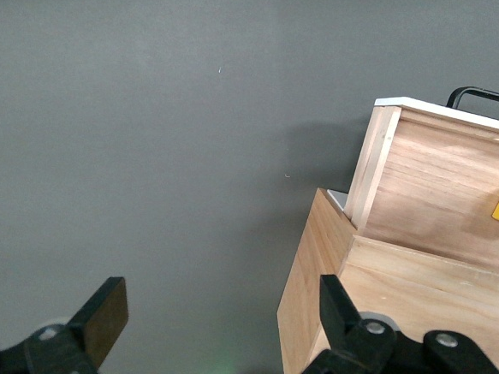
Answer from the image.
[request] side-to-side offset of the black bar handle from fingertips
[reply] right 0.280 m
[request] How far does the arm still need to advance before the fingertips are even with the black bar handle?
[reply] 0.242 m
[request] Please tell me how far I should go up or down in the tool frame to center on the black bar handle.
[reply] up 0.139 m
